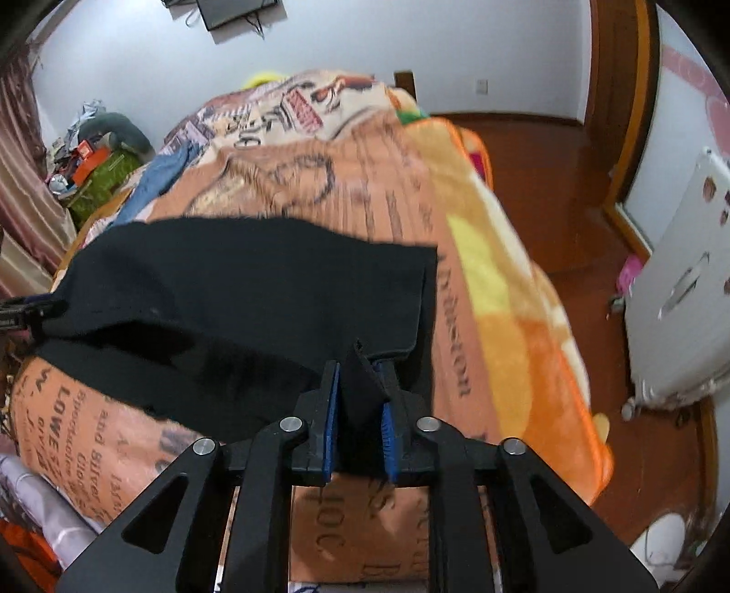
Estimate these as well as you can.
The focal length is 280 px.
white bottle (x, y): white bottle not found
farther target (the spot at pixel 174,379, the wooden floor seen at 548,160): the wooden floor seen at 548,160
the spot at pixel 231,174 depth estimate: 12.6 inches
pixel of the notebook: not visible
